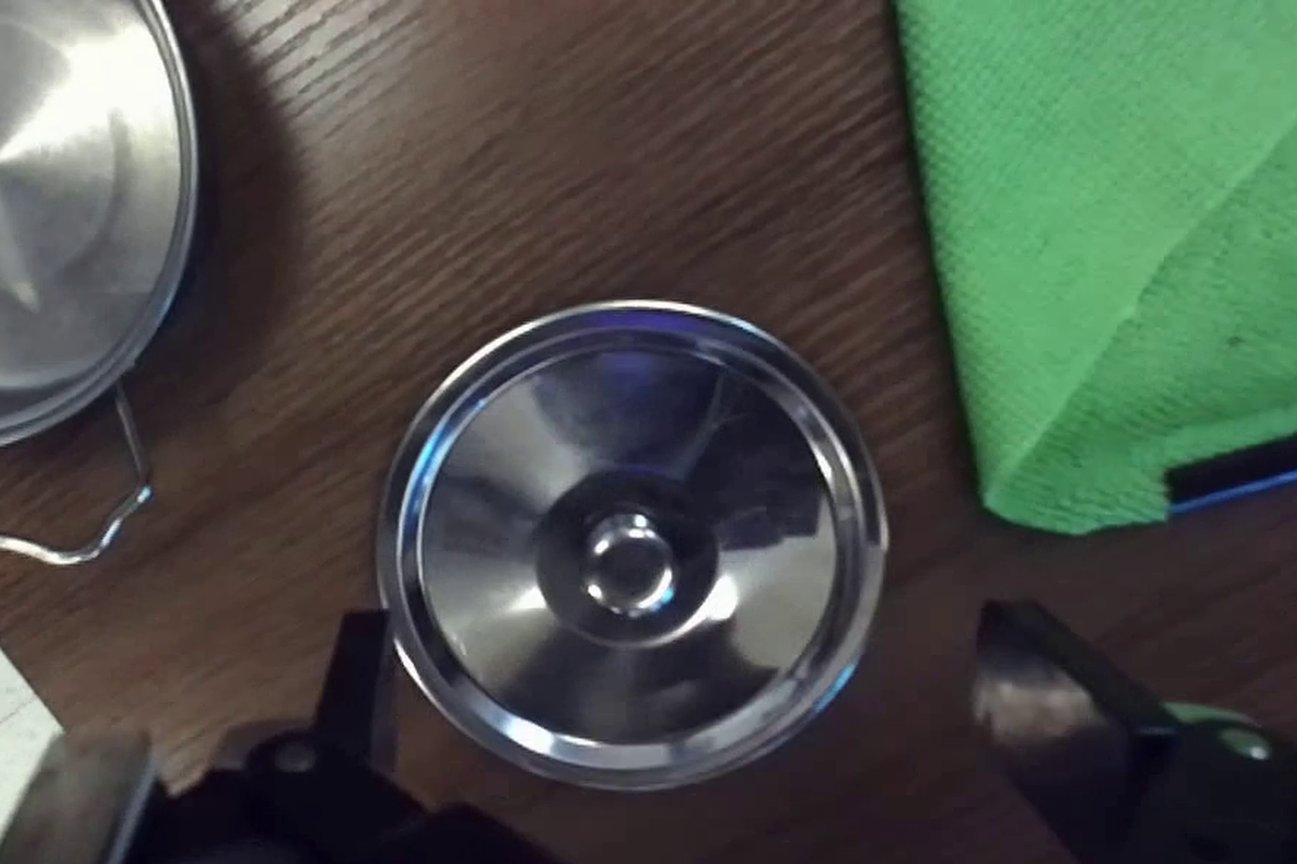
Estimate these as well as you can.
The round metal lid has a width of 0.09 m.
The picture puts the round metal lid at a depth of 0.21 m.
